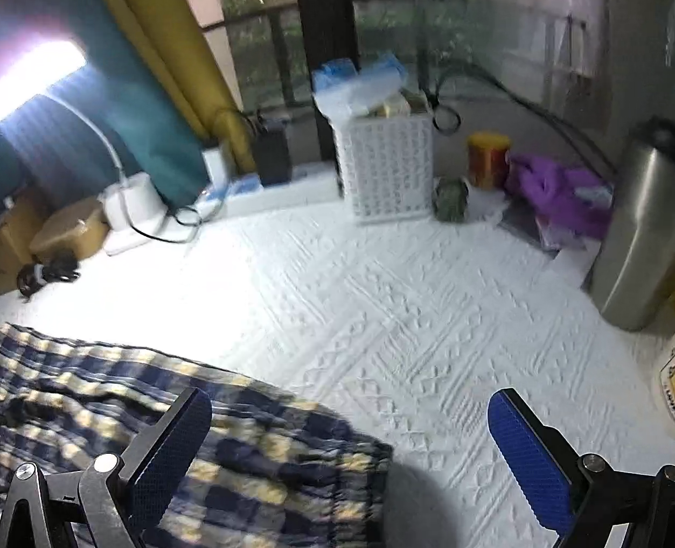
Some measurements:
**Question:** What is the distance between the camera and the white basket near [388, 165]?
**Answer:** Roughly 309 mm

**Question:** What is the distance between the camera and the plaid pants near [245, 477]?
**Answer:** Roughly 148 mm

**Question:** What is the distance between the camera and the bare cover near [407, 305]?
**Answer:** Roughly 261 mm

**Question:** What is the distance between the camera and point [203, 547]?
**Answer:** Roughly 116 mm

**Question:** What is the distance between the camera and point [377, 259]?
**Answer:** Roughly 309 mm

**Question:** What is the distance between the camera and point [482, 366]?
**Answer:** Roughly 208 mm

